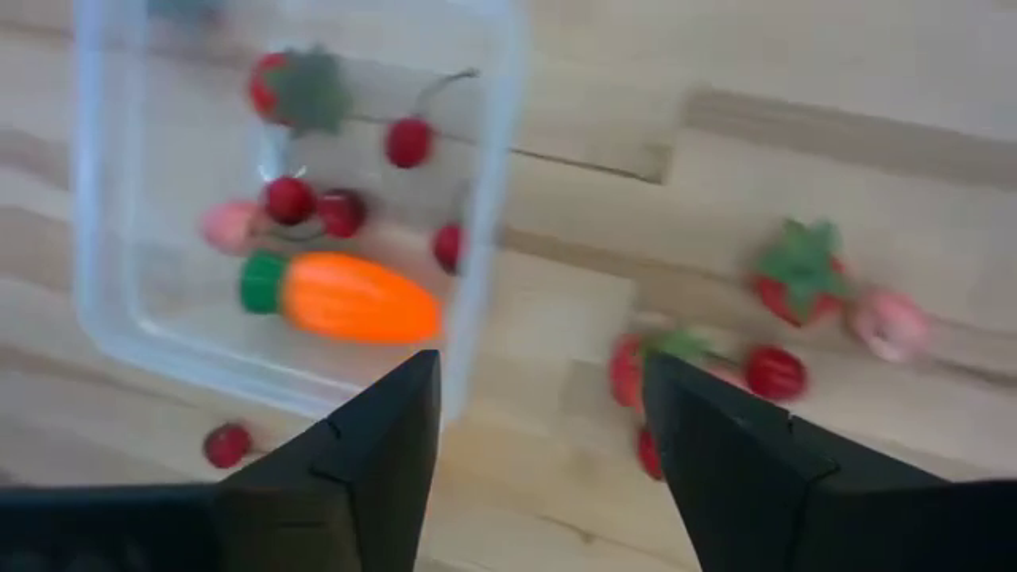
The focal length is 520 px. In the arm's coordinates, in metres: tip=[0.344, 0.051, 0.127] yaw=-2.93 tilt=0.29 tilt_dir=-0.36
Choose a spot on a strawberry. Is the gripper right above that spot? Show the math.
Strawberry: at (800, 283)
Where the gripper would land: (599, 269)
Error right in the picture ≈ 0.076 m
Error up in the picture ≈ 0.003 m
Picture right, in the arm's axes = (cos(yaw), sin(yaw)) = (cos(-2.93), sin(-2.93)) = (-0.978, -0.210)
Picture up, in the arm's axes = (-sin(yaw), cos(yaw)) = (0.210, -0.978)
Move = error right × picture right + error up × picture up = 0.076 × (-0.978, -0.210) + 0.003 × (0.210, -0.978) = (-0.074, -0.019) m
New position = tip + move = (0.344, 0.051) + (-0.074, -0.019) = (0.270, 0.032) m
Length of the move = √((-0.074)² + (-0.019)²) = 0.076 m
Lined up (within 0.02 m)? 0.076 ≥ 0.02, so no
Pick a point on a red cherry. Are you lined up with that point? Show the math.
Red cherry: at (774, 371)
Where the gripper would land: (599, 269)
Error right in the picture ≈ 0.075 m
Error up in the picture ≈ -0.037 m
Picture right, in the arm's axes = (cos(yaw), sin(yaw)) = (cos(-2.93), sin(-2.93)) = (-0.978, -0.210)
Picture up, in the arm's axes = (-sin(yaw), cos(yaw)) = (0.210, -0.978)
Move = error right × picture right + error up × picture up = 0.075 × (-0.978, -0.210) + (-0.037) × (0.210, -0.978) = (-0.081, 0.020) m
New position = tip + move = (0.344, 0.051) + (-0.081, 0.020) = (0.263, 0.071) m
Length of the move = √((-0.081)² + 0.020²) = 0.083 m
Lined up (within 0.02 m)? 0.083 ≥ 0.02, so no
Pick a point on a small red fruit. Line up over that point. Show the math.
Small red fruit: at (288, 191)
Where the gripper would land: (599, 269)
Error right in the picture ≈ -0.141 m
Error up in the picture ≈ 0.034 m
Picture right, in the arm's axes = (cos(yaw), sin(yaw)) = (cos(-2.93), sin(-2.93)) = (-0.978, -0.210)
Picture up, in the arm's axes = (-sin(yaw), cos(yaw)) = (0.210, -0.978)
Move = error right × picture right + error up × picture up = -0.141 × (-0.978, -0.210) + 0.034 × (0.210, -0.978) = (0.145, -0.004) m
New position = tip + move = (0.344, 0.051) + (0.145, -0.004) = (0.489, 0.047) m
Length of the move = √(0.145² + (-0.004)²) = 0.145 m
Lined up already (within 0.02 m)? 0.145 ≥ 0.02, so no
